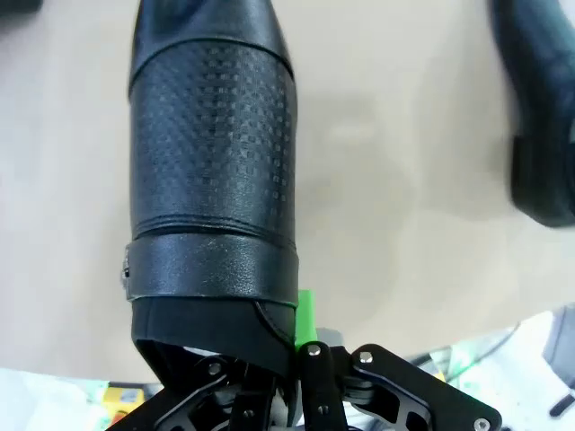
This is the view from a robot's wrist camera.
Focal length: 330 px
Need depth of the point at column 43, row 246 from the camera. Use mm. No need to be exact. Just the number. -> 251
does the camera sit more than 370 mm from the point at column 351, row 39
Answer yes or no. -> no
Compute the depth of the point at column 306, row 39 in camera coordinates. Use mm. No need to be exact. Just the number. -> 216
